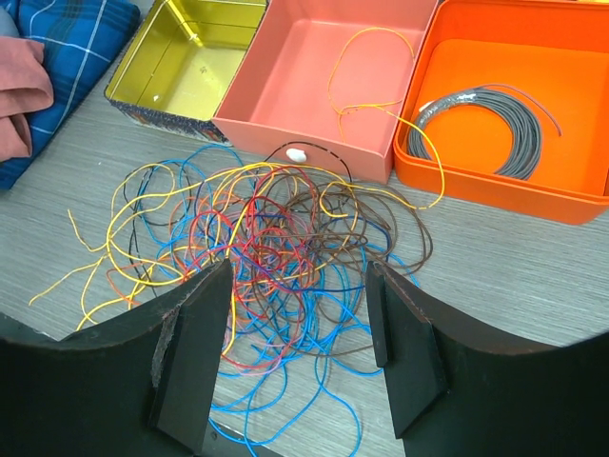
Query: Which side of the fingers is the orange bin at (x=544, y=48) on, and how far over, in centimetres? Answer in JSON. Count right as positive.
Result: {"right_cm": 24.7}
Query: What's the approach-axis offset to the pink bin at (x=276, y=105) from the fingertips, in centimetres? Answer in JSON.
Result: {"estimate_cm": 31.4}
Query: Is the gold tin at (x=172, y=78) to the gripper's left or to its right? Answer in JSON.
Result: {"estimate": "left"}
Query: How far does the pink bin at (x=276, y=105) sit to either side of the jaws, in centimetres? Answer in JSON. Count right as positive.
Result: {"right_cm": -3.4}
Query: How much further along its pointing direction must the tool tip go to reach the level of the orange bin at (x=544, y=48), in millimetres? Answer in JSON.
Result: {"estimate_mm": 304}
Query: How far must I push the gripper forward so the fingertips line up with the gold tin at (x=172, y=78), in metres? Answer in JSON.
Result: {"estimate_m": 0.392}
